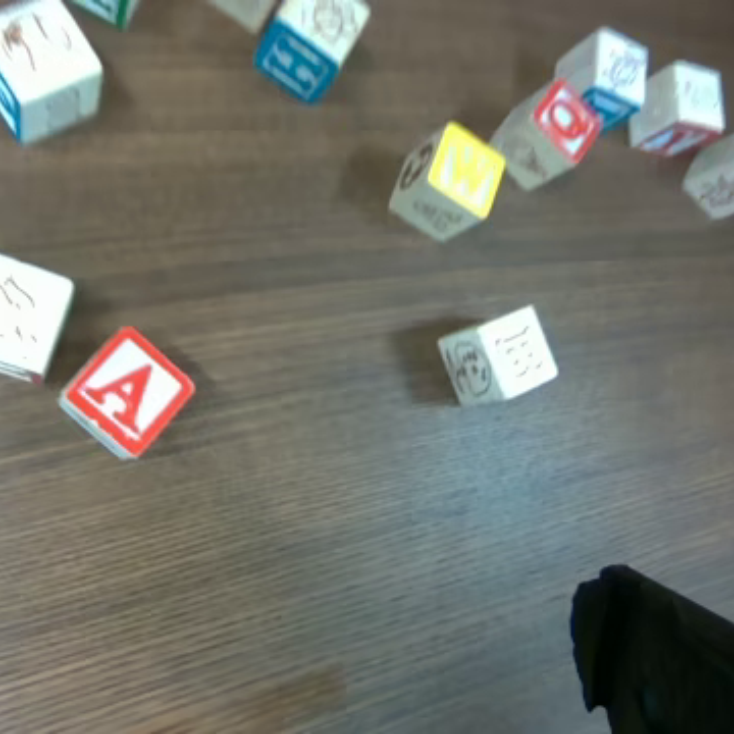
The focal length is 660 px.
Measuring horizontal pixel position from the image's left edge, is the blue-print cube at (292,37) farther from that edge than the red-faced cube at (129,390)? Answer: yes
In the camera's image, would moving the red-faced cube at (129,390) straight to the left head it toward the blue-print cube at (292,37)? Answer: no
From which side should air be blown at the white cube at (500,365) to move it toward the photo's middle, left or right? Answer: right
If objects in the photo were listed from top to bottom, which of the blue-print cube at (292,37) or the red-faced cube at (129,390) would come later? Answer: the red-faced cube
